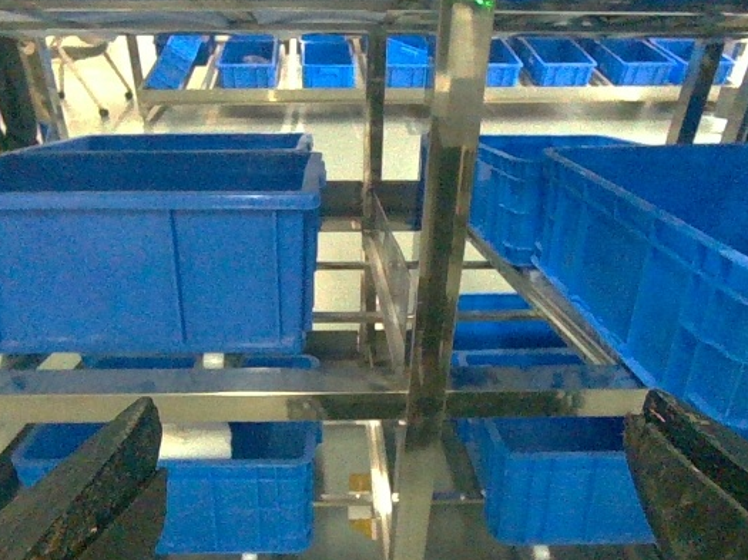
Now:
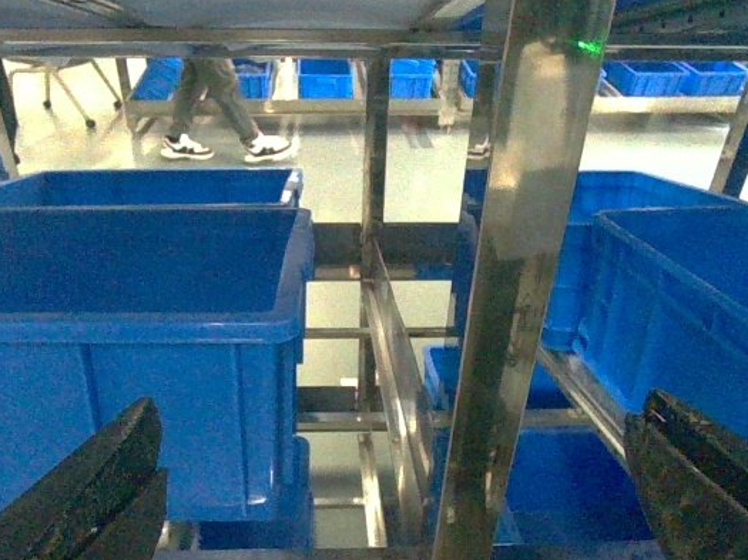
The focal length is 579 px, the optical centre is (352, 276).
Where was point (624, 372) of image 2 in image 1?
[564, 266]
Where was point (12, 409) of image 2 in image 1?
[116, 263]
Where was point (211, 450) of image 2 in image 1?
[255, 295]
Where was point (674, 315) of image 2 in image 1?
[592, 211]
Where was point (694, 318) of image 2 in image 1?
[603, 208]
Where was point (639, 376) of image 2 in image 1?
[572, 266]
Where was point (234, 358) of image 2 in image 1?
[274, 222]
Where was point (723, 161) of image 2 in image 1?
[673, 126]
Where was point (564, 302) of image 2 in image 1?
[523, 223]
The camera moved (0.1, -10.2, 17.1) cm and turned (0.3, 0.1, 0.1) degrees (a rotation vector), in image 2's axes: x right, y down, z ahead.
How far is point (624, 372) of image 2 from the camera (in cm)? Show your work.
Match in image 1: (564, 266)
Lens distortion: small
Corrected for the turn = (564, 266) rotated by (-0.3, -0.1, -0.1) degrees = (563, 269)
Disparity in y = 269 - 372 = -103 px
Pixels from centre = 269 - 276 = -7 px
Depth = (focal length · move down - pixels from centre · move ahead) / disparity = (579 · (-10.2) - (-7) · 17.1) / (-103) = (-5905.8 - (-119.7)) / (-103) = -5786.1 / (-103) = 56.2 cm
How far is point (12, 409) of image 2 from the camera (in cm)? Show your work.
Match in image 1: (116, 263)
Lens distortion: small
Corrected for the turn = (116, 263) rotated by (-0.3, -0.1, -0.1) degrees = (115, 266)
Disparity in y = 266 - 409 = -143 px
Pixels from centre = 266 - 276 = -10 px
Depth = (focal length · move down - pixels from centre · move ahead) / disparity = (579 · (-10.2) - (-10) · 17.1) / (-143) = (-5905.8 - (-171)) / (-143) = -5734.8 / (-143) = 40.1 cm
